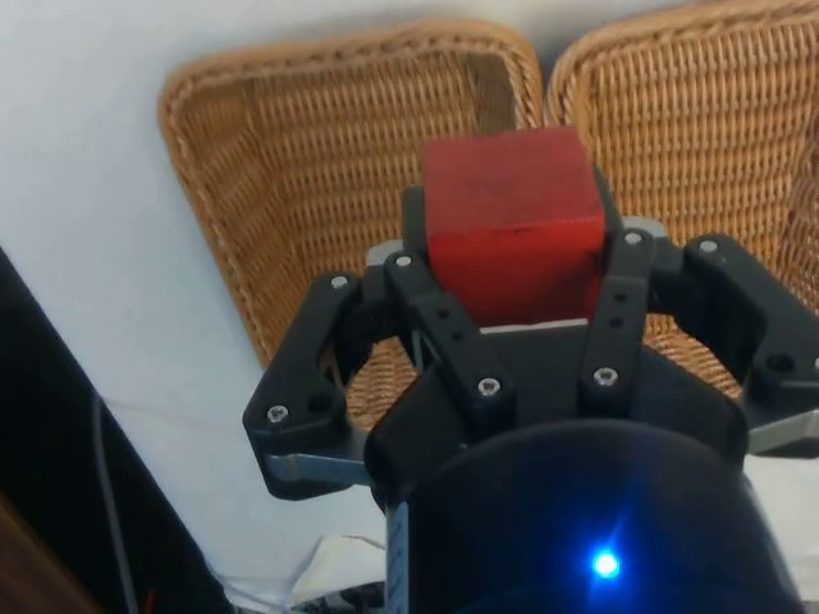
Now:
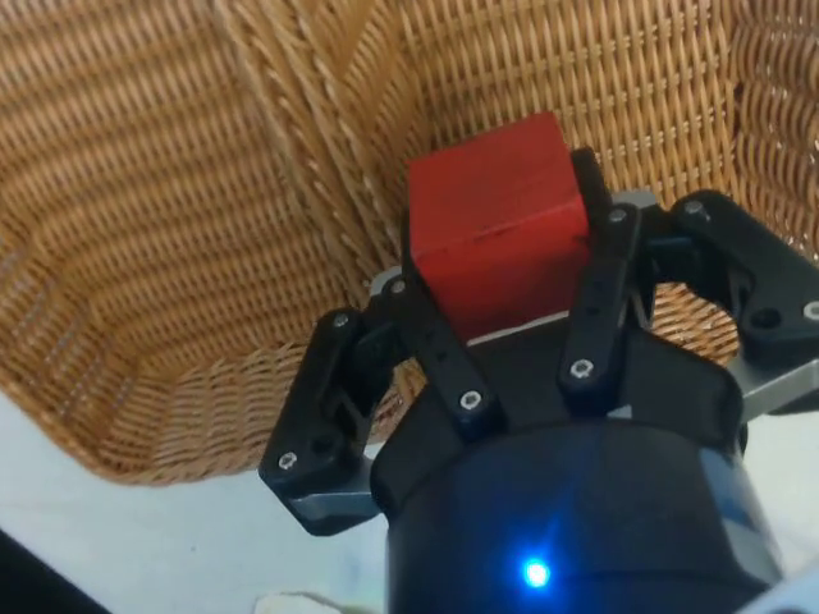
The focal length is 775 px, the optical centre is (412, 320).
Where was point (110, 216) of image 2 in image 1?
[353, 235]
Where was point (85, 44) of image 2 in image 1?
[388, 126]
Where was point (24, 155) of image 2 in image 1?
[314, 187]
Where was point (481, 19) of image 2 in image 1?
[647, 151]
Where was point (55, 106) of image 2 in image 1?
[350, 161]
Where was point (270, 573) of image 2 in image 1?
[342, 518]
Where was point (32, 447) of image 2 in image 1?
[204, 392]
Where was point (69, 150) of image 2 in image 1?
[346, 189]
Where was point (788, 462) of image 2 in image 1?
[759, 470]
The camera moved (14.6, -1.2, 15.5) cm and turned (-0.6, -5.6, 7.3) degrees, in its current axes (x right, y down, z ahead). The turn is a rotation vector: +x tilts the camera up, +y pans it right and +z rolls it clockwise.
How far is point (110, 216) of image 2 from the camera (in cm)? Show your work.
In image 1: (353, 235)
Lens distortion: small
Corrected for the turn = (353, 235) rotated by (0.6, 5.6, -7.3) degrees = (418, 230)
Parallax in x = 418 - 110 = 308 px
Pixels from centre = 418 - 412 = 6 px
Depth = (focal length * move right - pixels from centre * move ahead) / parallax = (775 * 14.6 - 6 * 15.5) / 308 = (11315 - 93) / 308 = 11222 / 308 = 36.4 cm
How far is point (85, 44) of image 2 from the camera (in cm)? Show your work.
In image 1: (388, 126)
Lens distortion: small
Corrected for the turn = (388, 126) rotated by (0.6, 5.6, -7.3) degrees = (439, 117)
Parallax in x = 439 - 85 = 354 px
Pixels from centre = 439 - 412 = 27 px
Depth = (focal length * move right - pixels from centre * move ahead) / parallax = (775 * 14.6 - 27 * 15.5) / 354 = (11315 - 418.5) / 354 = 10896.5 / 354 = 30.8 cm
